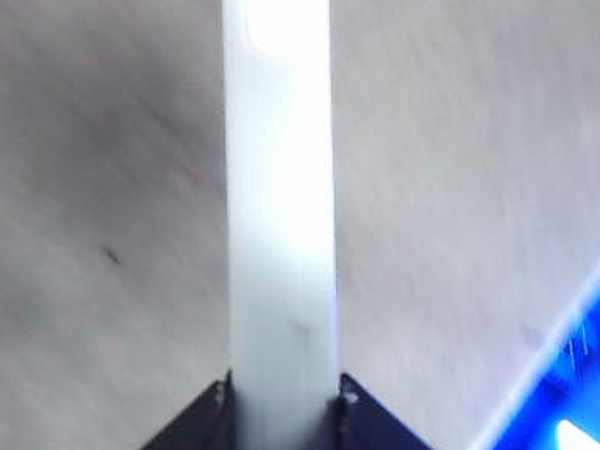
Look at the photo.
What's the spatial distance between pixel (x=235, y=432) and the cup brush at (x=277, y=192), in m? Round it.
It's about 0.04 meters.
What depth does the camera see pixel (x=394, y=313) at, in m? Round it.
Roughly 0.26 meters from the viewpoint.
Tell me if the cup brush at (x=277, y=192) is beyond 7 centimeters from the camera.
Yep.
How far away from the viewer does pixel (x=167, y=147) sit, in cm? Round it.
It's about 27 centimeters away.
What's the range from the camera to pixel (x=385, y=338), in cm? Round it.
I'd estimate 26 centimeters.
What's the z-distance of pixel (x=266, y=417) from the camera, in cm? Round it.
Estimated at 11 centimeters.
